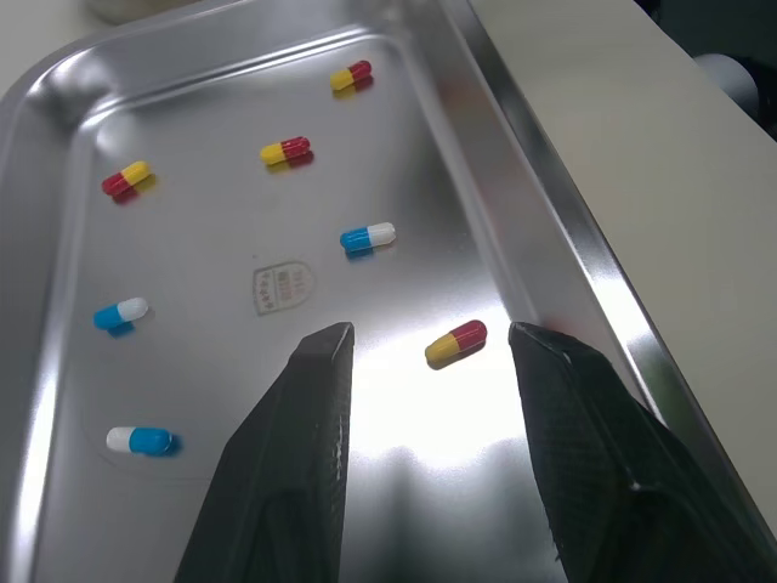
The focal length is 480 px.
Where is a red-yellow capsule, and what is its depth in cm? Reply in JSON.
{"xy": [455, 343], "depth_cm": 14.4}
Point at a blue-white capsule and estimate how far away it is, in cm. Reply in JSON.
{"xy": [367, 237], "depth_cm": 16.8}
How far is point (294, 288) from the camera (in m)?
0.17
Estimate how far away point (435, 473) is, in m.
0.13
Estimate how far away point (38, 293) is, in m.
0.18
